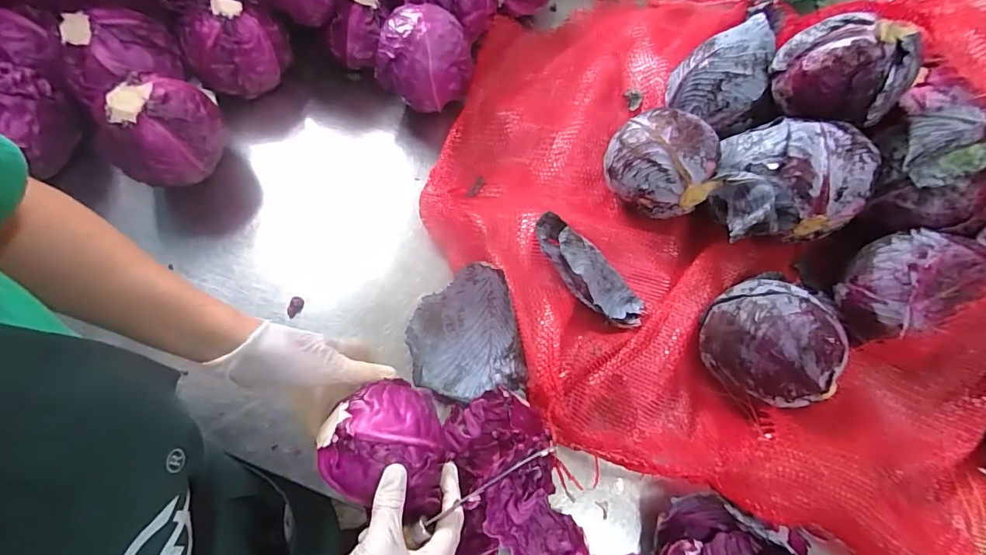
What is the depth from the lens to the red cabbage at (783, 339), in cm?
40.7
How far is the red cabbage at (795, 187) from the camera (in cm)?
47.1
